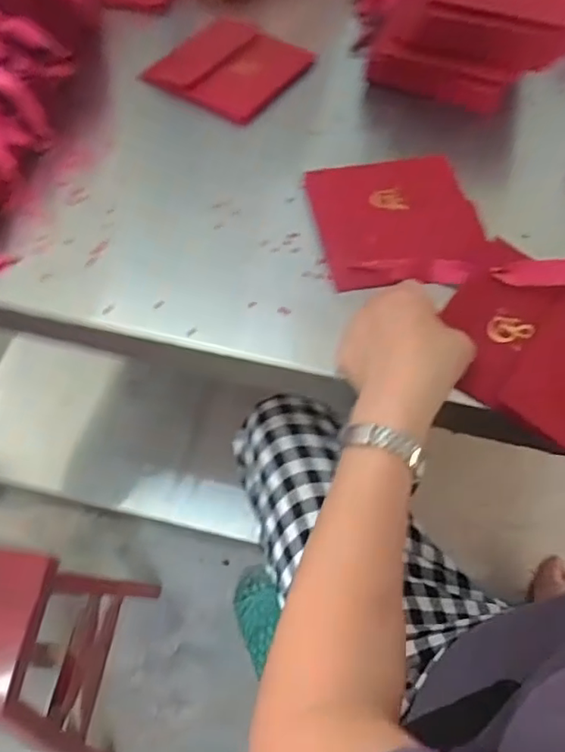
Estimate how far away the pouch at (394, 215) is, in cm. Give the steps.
Endpoints: (314, 223), (481, 223)
True span ≈ 14.7 cm
Apparent span = 481 - 314 = 167 px
Focal length ≈ 590 px
Depth = focal length * true span / apparent span = 590 * 14.7 / 167 = 51.9 cm
